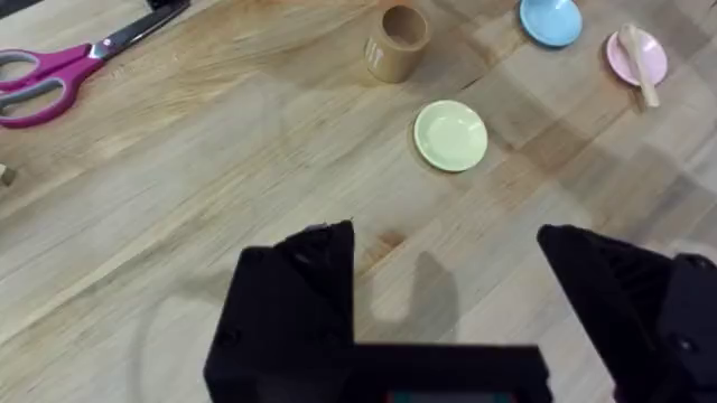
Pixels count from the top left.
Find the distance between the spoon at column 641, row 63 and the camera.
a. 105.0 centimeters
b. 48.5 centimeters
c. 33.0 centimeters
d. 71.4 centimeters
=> b
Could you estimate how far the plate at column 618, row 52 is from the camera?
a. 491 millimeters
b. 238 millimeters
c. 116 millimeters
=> a
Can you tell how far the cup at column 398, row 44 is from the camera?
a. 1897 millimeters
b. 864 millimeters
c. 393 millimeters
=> c
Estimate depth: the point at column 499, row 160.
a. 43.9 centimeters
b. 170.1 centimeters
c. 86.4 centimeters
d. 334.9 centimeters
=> a
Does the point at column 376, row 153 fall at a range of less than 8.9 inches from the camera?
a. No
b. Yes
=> a
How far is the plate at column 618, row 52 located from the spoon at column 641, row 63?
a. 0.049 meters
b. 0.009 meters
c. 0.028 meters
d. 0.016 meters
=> c
